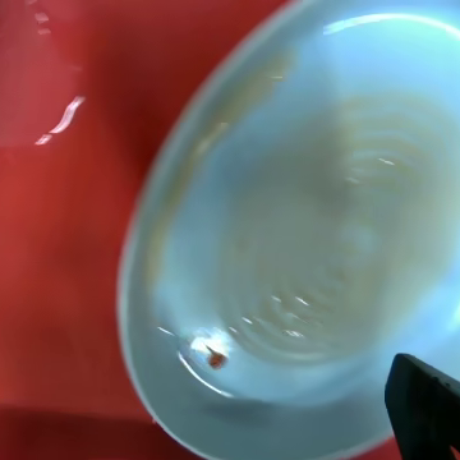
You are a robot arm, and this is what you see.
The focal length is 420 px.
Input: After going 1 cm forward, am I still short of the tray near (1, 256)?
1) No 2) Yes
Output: 2)
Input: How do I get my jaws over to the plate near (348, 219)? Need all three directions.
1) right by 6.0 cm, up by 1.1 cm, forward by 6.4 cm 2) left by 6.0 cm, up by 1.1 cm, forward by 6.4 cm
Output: 1)
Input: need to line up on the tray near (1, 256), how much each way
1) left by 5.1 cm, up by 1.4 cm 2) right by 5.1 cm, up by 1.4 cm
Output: 1)
